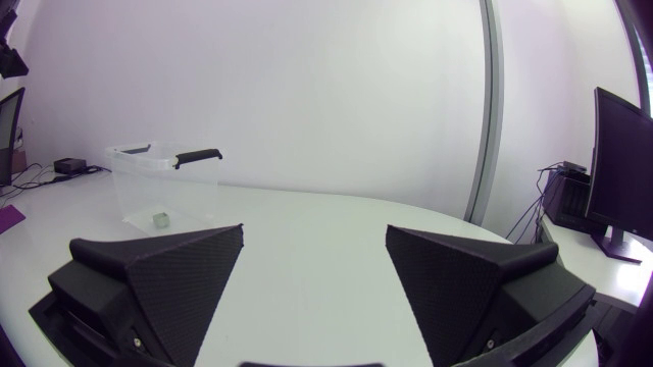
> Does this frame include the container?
yes
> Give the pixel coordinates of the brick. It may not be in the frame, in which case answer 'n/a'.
(159, 216)
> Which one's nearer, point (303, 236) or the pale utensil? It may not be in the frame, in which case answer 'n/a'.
n/a
